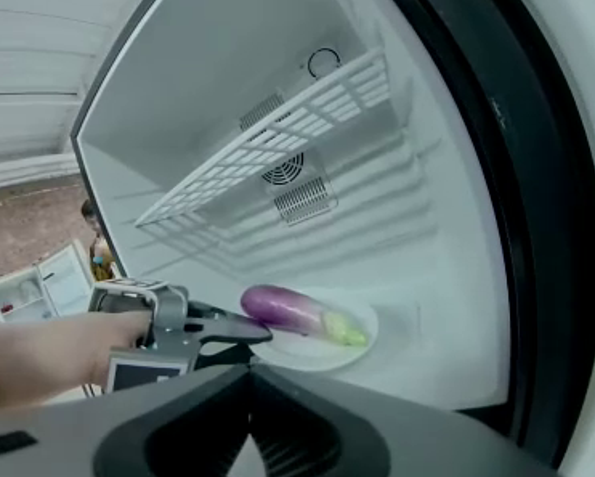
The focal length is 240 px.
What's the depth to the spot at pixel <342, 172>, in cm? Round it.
about 34cm
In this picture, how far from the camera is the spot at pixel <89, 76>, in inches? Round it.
about 55in
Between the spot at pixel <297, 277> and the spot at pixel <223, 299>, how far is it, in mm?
about 138mm
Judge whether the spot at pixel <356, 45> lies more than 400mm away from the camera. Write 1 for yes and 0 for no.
0
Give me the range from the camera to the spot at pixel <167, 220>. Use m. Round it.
about 0.36m
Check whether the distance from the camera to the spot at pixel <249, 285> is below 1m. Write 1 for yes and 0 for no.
1
